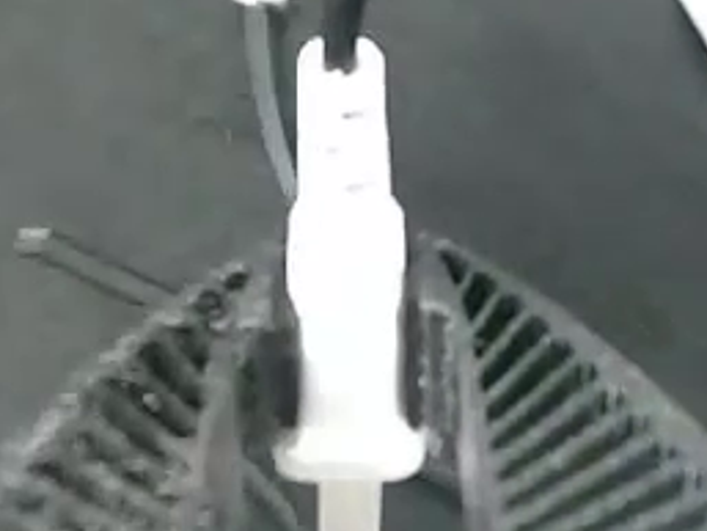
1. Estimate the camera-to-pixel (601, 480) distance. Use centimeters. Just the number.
9.7
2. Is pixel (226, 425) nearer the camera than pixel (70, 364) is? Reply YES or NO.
YES
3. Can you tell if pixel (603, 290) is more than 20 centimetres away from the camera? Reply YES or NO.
YES
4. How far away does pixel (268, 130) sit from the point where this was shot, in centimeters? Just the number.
26.6
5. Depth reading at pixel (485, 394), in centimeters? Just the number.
11.1
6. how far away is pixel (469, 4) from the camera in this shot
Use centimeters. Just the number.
27.3
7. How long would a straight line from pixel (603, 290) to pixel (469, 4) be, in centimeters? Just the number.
7.1
